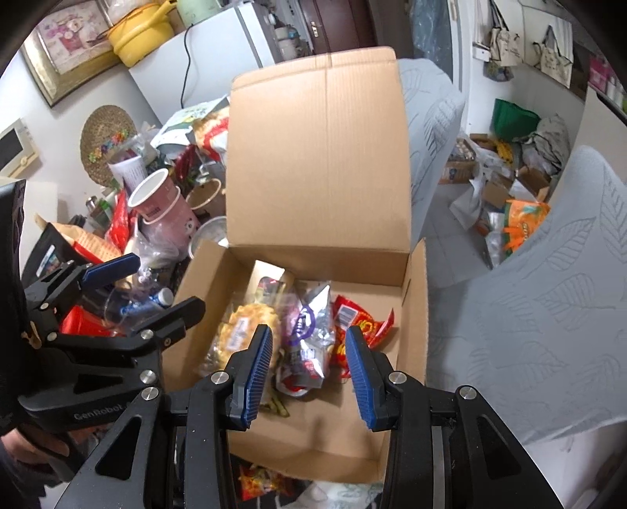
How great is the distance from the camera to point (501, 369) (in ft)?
1.111

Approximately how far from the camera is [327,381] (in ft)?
0.897

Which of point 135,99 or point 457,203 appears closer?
point 135,99

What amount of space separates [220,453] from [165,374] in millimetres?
230

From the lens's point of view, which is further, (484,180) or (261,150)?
(484,180)

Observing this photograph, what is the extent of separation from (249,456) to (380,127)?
1.187 ft

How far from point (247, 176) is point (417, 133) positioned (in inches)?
9.93

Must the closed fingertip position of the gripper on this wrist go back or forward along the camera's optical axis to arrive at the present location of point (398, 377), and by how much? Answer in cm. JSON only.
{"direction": "back", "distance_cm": 5.1}

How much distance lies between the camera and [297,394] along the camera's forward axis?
25.7 centimetres

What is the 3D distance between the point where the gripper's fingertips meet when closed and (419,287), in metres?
0.119

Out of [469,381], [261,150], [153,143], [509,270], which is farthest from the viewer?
[153,143]

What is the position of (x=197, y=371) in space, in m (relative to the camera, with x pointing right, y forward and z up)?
(-0.137, 0.255, -0.128)

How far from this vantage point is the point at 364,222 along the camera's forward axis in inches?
9.83

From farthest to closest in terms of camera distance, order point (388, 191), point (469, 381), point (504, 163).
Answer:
point (504, 163), point (469, 381), point (388, 191)

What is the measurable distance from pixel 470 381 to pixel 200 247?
1.891 ft

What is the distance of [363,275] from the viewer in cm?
30.5

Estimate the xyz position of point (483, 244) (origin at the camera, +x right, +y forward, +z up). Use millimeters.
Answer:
(944, 1051, 124)

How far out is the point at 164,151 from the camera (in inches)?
17.98

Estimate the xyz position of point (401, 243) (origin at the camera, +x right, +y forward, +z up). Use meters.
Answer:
(0.098, 0.242, 0.025)

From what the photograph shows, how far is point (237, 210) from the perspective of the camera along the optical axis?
0.295 metres

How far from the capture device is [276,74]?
23.8 cm

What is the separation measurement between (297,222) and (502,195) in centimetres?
127.1

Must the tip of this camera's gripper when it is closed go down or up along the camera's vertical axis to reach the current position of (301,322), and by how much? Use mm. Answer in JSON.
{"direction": "down", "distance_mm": 26}

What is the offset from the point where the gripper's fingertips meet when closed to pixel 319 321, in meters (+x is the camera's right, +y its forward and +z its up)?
(0.011, 0.140, -0.025)

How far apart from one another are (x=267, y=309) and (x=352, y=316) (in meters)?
0.106

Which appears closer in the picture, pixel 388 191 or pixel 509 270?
pixel 388 191

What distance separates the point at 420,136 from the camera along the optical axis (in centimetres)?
29.1
